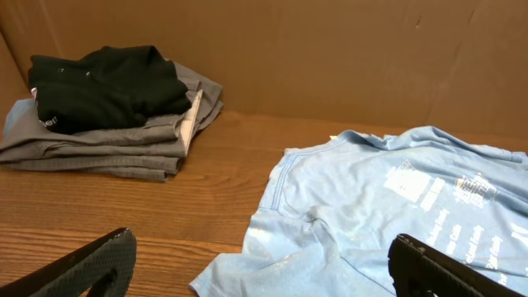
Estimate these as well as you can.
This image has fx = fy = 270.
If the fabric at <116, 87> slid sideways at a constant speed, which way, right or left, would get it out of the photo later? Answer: right
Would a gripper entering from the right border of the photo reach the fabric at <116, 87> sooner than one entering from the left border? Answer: no
